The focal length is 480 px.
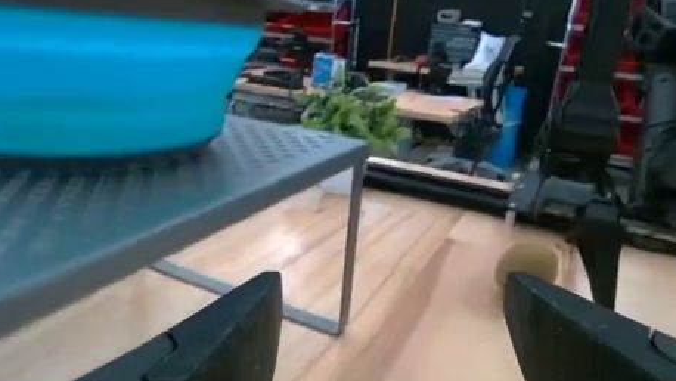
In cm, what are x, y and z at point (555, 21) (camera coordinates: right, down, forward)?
(167.0, -129.4, 366.2)

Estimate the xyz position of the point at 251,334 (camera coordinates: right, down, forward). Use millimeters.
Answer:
(-15, 25, 83)

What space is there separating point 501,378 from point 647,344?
30.0 centimetres

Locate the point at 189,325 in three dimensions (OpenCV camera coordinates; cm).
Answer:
(-2.4, 2.2, 7.7)

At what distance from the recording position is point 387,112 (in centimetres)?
67.6

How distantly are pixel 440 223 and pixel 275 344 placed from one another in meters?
0.534

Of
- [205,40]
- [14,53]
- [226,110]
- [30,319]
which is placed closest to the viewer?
[30,319]

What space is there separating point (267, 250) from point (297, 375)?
197 millimetres

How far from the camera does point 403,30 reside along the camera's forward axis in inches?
167.28

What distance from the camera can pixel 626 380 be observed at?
0.064 metres

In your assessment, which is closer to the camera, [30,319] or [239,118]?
[30,319]

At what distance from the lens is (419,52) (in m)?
4.224

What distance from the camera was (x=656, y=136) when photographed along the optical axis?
33.9 centimetres

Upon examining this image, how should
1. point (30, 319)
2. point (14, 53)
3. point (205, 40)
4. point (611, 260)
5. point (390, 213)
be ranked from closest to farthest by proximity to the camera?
1. point (30, 319)
2. point (14, 53)
3. point (205, 40)
4. point (611, 260)
5. point (390, 213)

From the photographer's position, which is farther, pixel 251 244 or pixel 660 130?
pixel 251 244

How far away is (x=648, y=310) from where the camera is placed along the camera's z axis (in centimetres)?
44.2

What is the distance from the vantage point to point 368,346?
361mm

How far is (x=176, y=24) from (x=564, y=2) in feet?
13.411

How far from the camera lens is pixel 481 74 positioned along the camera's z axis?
11.618 feet

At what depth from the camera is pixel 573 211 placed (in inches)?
13.68

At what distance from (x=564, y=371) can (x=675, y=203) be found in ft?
0.997

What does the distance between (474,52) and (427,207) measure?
11.335ft
